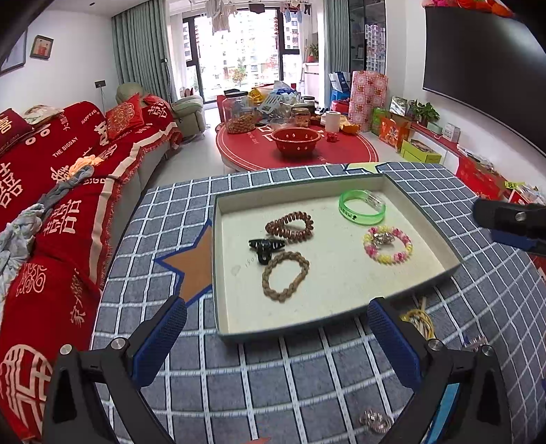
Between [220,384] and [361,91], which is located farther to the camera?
[361,91]

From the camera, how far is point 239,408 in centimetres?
13.1

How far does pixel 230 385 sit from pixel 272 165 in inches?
25.63

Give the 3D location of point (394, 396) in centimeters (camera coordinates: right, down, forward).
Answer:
(10.8, 15.3, 12.3)

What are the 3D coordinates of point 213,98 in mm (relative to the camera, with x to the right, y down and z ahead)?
(-1240, -2571, 3868)

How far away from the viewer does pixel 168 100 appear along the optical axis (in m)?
2.495

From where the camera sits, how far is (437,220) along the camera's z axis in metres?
0.293

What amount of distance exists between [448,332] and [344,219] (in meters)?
0.210

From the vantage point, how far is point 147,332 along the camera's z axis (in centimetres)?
7.0

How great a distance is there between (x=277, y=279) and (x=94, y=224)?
85.9 cm

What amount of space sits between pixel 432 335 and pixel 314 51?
4644mm

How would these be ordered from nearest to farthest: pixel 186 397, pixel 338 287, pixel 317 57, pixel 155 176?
pixel 186 397
pixel 338 287
pixel 155 176
pixel 317 57

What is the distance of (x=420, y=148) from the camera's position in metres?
1.535

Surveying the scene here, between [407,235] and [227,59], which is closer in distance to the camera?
[407,235]

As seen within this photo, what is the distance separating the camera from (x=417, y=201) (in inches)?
13.18

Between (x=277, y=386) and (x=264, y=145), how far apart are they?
0.842 metres

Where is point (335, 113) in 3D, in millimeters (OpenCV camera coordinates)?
(295, -522, 920)

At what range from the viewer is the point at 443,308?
178 mm

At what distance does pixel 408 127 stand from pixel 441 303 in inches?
89.18

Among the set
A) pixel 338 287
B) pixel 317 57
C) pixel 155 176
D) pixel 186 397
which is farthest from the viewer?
pixel 317 57

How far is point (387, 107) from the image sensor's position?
212.5 centimetres

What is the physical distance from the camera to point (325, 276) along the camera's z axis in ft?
0.748

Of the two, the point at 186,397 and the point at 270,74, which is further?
the point at 270,74
